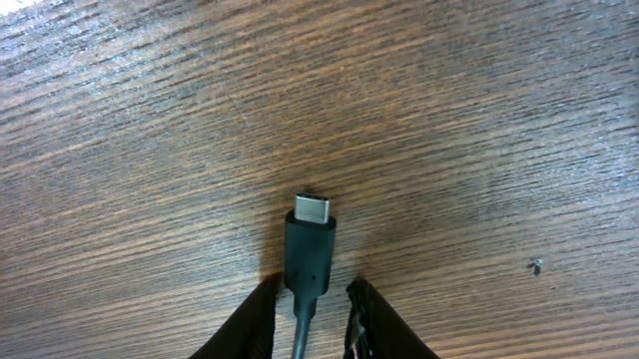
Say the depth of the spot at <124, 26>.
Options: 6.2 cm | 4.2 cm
6.2 cm
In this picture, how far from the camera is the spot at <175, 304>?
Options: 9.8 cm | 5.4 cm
9.8 cm
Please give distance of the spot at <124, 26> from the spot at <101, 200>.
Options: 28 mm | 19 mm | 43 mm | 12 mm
43 mm
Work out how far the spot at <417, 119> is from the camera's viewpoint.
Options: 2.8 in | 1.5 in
2.8 in
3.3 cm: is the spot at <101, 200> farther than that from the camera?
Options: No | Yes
Yes
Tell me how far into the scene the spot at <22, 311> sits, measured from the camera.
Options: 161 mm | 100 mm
100 mm
